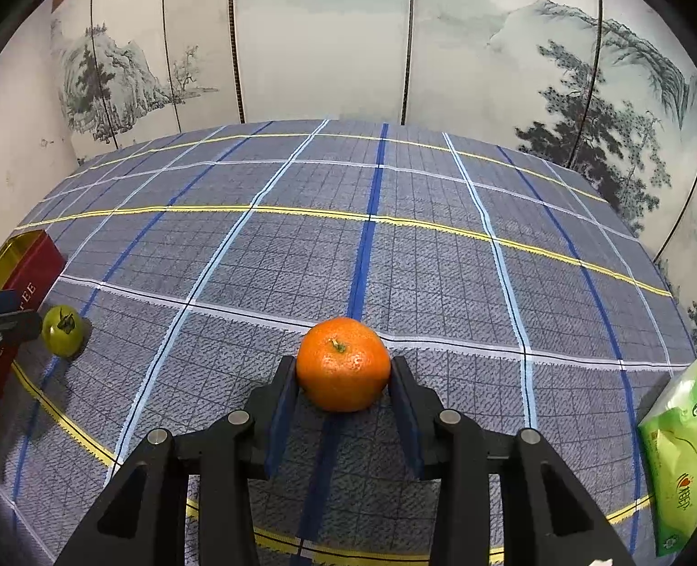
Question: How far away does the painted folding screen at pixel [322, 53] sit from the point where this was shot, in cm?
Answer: 56.6 cm from the camera.

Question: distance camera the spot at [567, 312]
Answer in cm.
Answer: It's roughly 15.7 cm from the lens.

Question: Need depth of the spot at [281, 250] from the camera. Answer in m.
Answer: The camera is 0.190 m from the spot at [281, 250].

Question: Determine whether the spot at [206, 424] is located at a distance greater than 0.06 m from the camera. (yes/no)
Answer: yes

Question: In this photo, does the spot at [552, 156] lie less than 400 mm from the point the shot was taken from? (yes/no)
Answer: no

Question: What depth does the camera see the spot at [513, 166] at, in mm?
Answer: It's 345 mm away.

